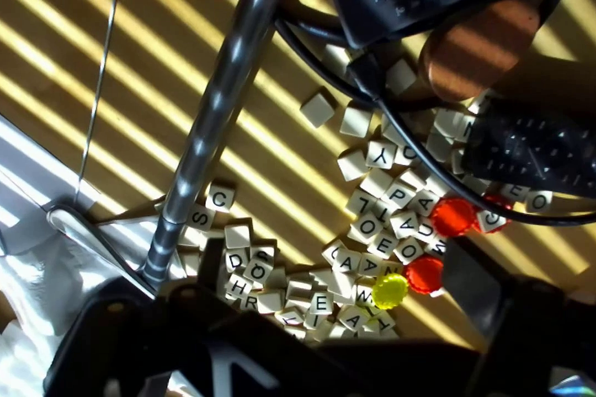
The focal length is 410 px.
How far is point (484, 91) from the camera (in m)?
0.279
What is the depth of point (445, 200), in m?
0.303
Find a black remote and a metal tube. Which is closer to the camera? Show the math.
Black remote: pixel (538, 149), depth ≈ 26.9 cm
Metal tube: pixel (251, 29), depth ≈ 23.2 cm
Depths: 23.2 < 26.9
Closer to the camera: metal tube
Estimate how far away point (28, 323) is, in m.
0.324
